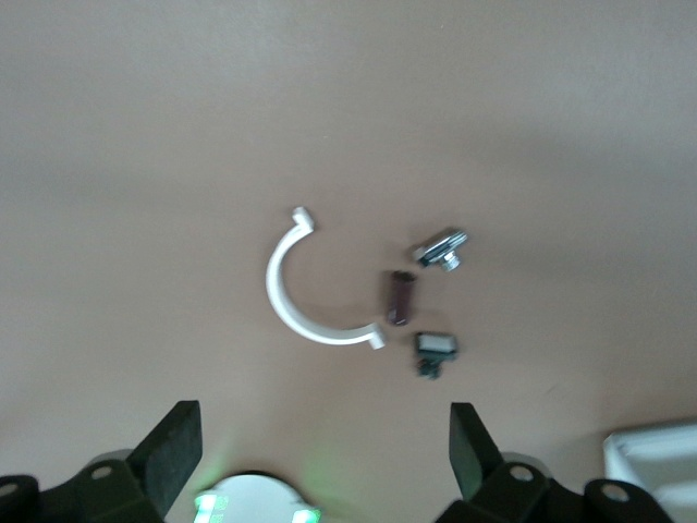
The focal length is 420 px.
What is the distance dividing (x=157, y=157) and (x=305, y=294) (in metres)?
0.23

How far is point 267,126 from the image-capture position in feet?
1.48

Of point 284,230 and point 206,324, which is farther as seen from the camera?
point 206,324

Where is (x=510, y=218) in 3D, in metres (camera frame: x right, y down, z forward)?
(0.178, -0.054, 0.475)

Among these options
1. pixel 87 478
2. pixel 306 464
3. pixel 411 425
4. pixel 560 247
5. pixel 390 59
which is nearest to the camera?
pixel 87 478

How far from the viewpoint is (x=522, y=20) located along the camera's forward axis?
397 mm

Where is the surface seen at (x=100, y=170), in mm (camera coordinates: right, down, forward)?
(-289, -110, 482)

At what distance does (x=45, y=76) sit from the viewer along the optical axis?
44.5 centimetres

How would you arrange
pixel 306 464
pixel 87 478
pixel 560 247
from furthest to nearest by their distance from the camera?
pixel 306 464
pixel 560 247
pixel 87 478

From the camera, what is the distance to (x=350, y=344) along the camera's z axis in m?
0.56

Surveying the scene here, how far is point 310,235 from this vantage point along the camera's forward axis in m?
0.50

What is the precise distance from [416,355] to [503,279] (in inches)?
5.54

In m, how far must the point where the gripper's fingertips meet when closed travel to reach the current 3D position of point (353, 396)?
0.44

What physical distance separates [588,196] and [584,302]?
0.13 metres

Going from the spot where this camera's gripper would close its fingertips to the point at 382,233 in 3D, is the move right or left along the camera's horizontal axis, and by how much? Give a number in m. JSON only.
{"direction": "right", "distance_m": 0.046}

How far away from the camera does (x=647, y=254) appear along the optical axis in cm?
48.2

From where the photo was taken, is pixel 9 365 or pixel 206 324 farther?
pixel 9 365

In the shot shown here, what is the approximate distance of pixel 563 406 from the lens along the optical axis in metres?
0.57

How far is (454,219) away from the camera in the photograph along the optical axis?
0.48 metres

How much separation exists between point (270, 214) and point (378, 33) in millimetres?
221

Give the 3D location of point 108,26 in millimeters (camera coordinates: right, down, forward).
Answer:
(-246, -241, 422)

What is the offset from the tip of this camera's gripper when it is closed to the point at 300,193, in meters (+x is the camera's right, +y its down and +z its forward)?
(-0.048, -0.145, 0.314)

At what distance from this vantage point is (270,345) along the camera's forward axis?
565mm

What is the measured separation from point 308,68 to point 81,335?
46.9cm

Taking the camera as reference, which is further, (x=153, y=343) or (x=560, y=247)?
(x=153, y=343)

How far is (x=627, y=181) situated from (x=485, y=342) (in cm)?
24.5

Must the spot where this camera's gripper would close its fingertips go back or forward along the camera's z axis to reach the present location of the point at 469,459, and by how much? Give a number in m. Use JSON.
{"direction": "back", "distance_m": 0.039}
